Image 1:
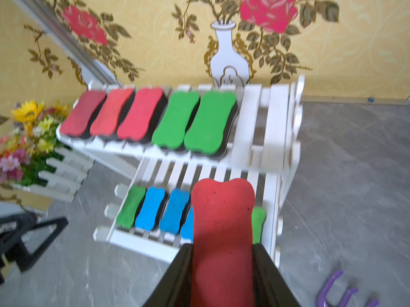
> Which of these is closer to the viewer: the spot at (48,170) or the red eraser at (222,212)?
Looking at the spot at (48,170) and the red eraser at (222,212), what sits nearer the lens is the red eraser at (222,212).
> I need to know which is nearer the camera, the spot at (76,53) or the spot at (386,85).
Checking the spot at (76,53) against the spot at (386,85), the one with less depth is the spot at (386,85).
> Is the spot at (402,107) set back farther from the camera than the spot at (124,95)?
Yes.
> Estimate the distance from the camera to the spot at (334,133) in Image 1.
The range from the camera to the spot at (334,133) in Image 1 is 43.2 cm.
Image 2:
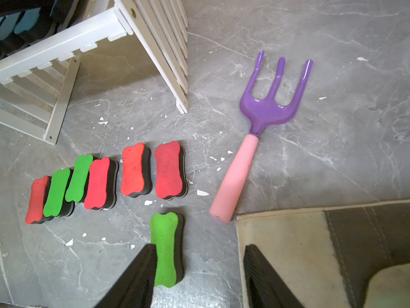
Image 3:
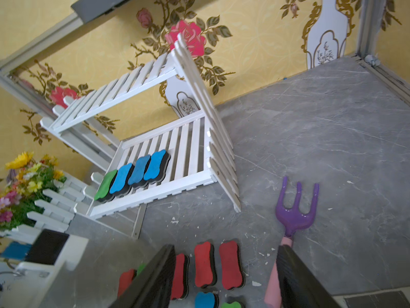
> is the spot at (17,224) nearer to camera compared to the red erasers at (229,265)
No.
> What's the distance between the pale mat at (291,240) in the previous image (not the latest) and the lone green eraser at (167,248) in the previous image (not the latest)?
The distance of the pale mat at (291,240) in the previous image (not the latest) from the lone green eraser at (167,248) in the previous image (not the latest) is about 13.1 cm.
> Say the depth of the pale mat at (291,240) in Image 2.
The distance from the camera to the pale mat at (291,240) in Image 2 is 17.8 cm.
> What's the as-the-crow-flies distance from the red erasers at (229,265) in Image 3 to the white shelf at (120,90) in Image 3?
The white shelf at (120,90) in Image 3 lies at a distance from the red erasers at (229,265) in Image 3 of about 34.9 cm.
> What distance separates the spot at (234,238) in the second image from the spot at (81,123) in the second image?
In the real scene, the spot at (234,238) in the second image and the spot at (81,123) in the second image are separated by 33.7 cm, point to point.
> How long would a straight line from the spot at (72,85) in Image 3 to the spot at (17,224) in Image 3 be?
The distance separating the spot at (72,85) in Image 3 and the spot at (17,224) in Image 3 is roughly 47.9 cm.
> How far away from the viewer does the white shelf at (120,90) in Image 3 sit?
The range from the camera to the white shelf at (120,90) in Image 3 is 32.2 cm.
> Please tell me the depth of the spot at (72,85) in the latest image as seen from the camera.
From where the picture was taken, the spot at (72,85) in the latest image is about 74.0 cm away.
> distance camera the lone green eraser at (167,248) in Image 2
The photo places the lone green eraser at (167,248) in Image 2 at a depth of 19.0 cm.
